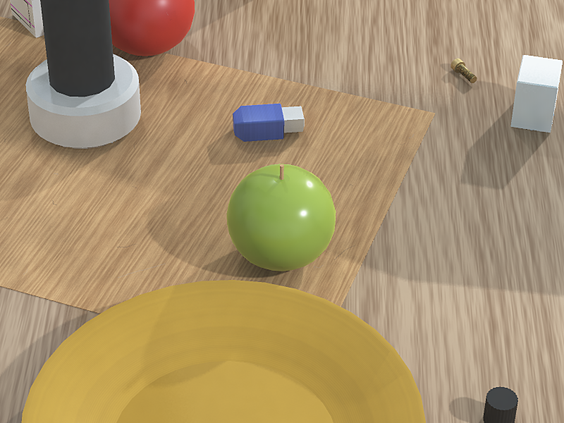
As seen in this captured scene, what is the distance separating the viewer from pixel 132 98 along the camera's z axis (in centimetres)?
100.5

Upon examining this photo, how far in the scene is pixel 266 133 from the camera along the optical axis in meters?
1.012

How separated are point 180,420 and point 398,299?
164 millimetres

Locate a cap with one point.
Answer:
(500, 406)

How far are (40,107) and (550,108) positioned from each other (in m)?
0.350

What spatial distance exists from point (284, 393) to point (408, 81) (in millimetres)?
326

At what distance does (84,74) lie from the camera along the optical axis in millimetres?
984

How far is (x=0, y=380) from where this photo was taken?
0.844 meters

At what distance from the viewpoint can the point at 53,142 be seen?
1005 millimetres

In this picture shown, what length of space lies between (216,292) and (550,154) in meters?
0.278

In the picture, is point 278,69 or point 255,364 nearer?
point 255,364

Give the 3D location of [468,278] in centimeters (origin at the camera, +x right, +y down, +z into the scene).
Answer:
(11.6, 4.1, 91.3)

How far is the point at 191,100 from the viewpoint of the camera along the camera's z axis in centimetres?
105.2

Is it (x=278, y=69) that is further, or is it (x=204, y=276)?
(x=278, y=69)

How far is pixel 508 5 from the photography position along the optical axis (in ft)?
3.785

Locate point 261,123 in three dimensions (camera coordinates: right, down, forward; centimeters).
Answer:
(-1.4, -6.0, 100.7)

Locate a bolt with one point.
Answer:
(462,69)

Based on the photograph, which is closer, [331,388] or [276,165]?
[331,388]

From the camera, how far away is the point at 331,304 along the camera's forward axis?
85.7cm
